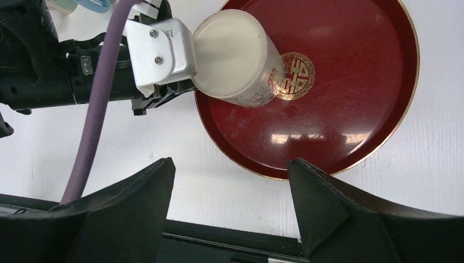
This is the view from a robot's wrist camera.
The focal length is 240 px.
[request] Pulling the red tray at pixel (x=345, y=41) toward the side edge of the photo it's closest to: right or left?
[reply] right
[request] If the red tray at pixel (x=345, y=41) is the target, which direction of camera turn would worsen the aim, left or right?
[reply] left
